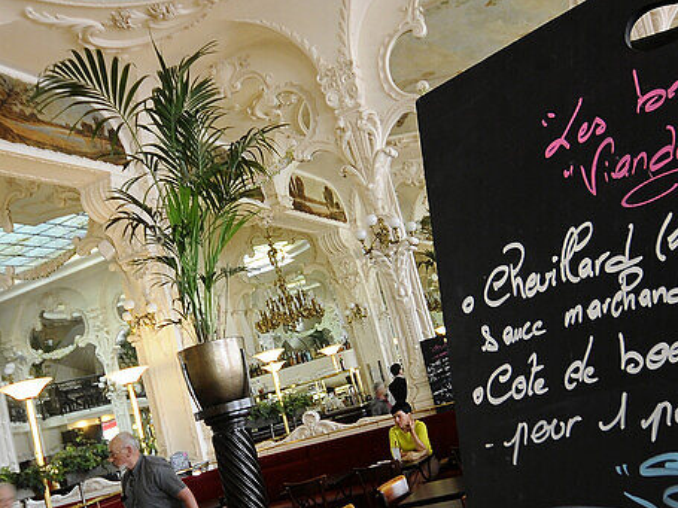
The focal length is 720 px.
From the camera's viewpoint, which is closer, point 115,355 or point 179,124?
point 179,124

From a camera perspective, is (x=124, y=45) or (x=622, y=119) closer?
(x=622, y=119)

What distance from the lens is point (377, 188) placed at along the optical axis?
9124 mm

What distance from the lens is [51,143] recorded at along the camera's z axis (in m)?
9.04

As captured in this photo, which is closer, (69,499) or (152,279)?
(152,279)

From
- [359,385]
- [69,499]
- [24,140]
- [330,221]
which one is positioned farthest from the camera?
[359,385]

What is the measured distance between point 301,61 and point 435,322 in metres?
7.40

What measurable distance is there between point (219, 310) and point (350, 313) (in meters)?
15.2

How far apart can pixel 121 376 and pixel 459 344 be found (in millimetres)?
9022

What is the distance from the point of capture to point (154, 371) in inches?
373

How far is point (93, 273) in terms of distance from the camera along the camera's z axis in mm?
21816

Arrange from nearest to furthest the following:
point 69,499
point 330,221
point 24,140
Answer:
1. point 24,140
2. point 69,499
3. point 330,221

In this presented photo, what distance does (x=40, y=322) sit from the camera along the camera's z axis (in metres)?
22.1

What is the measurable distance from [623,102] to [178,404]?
30.3 ft

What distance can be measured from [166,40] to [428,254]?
15647 mm

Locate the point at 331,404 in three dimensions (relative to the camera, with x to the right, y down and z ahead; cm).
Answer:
(-23, 462, 2175)

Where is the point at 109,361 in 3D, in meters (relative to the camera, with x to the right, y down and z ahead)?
(-6.84, 3.25, 21.44)

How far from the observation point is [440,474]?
659 centimetres

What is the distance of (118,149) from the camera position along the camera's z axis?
3.93 metres

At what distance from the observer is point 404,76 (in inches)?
494

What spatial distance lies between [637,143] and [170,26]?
8.92 meters

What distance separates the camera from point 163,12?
28.3 feet

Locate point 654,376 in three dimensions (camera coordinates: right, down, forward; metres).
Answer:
(0.27, 0.11, 0.62)
